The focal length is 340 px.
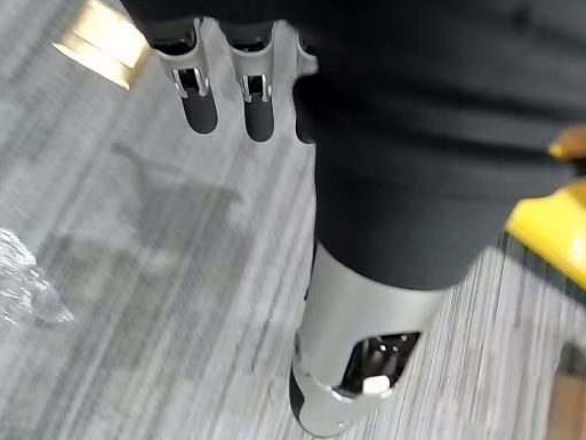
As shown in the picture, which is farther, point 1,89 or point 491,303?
point 491,303

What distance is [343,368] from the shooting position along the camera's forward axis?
0.103m

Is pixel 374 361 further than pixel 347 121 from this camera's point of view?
Yes

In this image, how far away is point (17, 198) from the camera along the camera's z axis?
479 mm

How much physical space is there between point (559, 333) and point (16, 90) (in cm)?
144.6

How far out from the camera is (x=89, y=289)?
0.505m

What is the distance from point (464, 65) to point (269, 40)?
0.095m

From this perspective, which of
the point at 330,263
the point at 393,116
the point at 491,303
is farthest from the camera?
the point at 491,303

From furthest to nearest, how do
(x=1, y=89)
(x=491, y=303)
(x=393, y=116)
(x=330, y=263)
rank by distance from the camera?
(x=491, y=303)
(x=1, y=89)
(x=330, y=263)
(x=393, y=116)

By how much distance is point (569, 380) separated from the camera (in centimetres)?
105.4

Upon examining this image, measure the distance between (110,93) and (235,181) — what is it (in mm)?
230

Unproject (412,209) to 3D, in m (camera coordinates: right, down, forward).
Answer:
(0.024, -0.002, 0.068)

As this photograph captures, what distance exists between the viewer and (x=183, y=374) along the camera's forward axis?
1.724ft

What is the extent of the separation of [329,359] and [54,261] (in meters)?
0.519

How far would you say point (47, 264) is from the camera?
0.488 meters

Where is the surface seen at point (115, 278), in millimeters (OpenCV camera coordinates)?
(-262, 86, 519)

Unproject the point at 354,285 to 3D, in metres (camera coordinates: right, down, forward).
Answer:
(0.015, 0.015, 0.081)

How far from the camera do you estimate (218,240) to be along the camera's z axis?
1.856 ft

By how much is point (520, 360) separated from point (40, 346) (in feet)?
3.602

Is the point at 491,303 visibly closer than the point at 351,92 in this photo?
No

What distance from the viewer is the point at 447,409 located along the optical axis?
0.778 m

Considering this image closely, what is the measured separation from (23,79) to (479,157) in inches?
24.48

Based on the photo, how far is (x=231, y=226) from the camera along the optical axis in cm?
57.4
